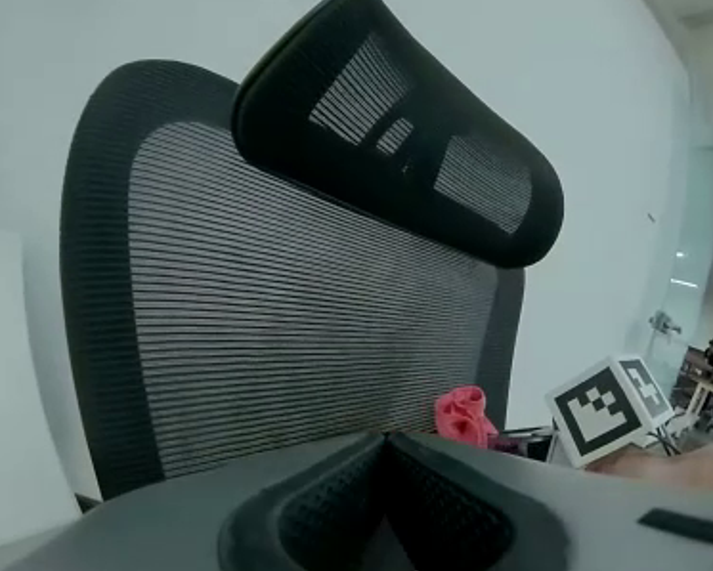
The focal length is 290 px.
nearer of the point at column 132, row 382 and the red cloth at pixel column 461, row 417 = The point at column 132, row 382
the point at column 408, row 291 distance from viewpoint = 29.9 centimeters
distance camera to the point at column 270, row 476 = 7.1 centimeters
depth at the point at column 494, row 121 = 27.4 centimeters
the point at column 350, row 37 depth value = 13.9 centimeters
the point at column 343, row 312 camera range = 25.7 centimeters
the point at column 618, row 396 depth value = 15.4 centimeters
